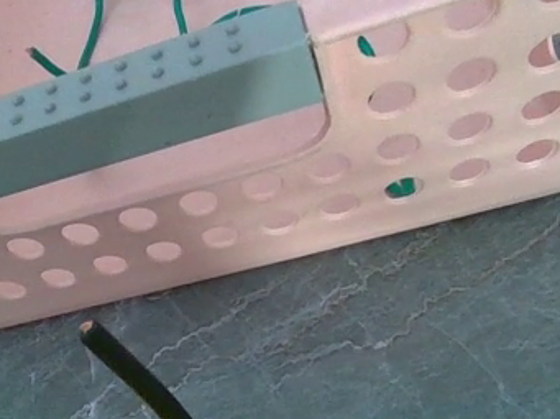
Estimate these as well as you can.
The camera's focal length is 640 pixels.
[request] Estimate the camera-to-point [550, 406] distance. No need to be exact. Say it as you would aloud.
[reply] fourteen centimetres
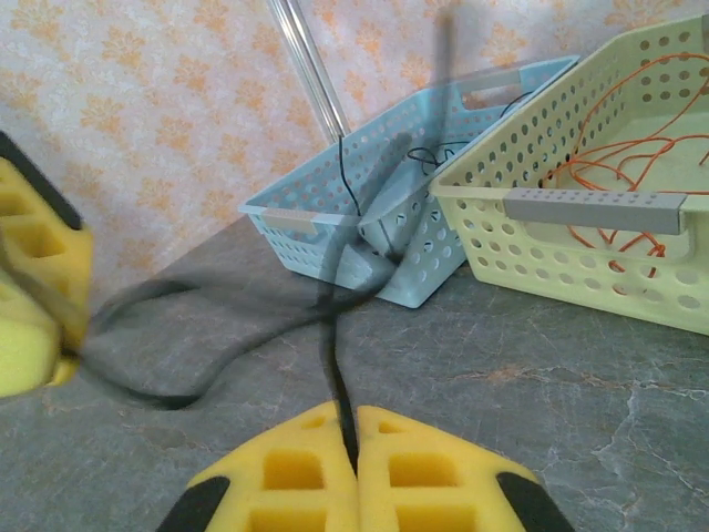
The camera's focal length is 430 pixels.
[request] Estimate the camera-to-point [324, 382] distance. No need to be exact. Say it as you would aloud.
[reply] twenty-nine centimetres
